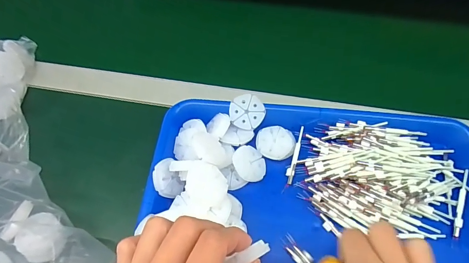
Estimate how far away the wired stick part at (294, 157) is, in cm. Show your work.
Edge pixels: (301, 126), (287, 187)
Physical span ≈ 6.7 cm
Span in the image = sqrt((301 - 287)^2 + (187 - 126)^2) = 63 px
Focal length ≈ 320 px
Distance from the camera = focal length * physical span / span in the image = 320 * 6.7 / 63 = 34.0 cm
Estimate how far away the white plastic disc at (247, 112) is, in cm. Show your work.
Edge pixels: (228, 111), (265, 111)
Physical span ≈ 4.0 cm
Span in the image = 265 - 228 = 37 px
Distance from the camera = focal length * physical span / span in the image = 320 * 4.0 / 37 = 34.6 cm
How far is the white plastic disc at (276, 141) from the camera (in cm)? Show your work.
Edge pixels: (255, 142), (296, 142)
Physical span ≈ 4.4 cm
Span in the image = 296 - 255 = 41 px
Distance from the camera = focal length * physical span / span in the image = 320 * 4.4 / 41 = 34.3 cm
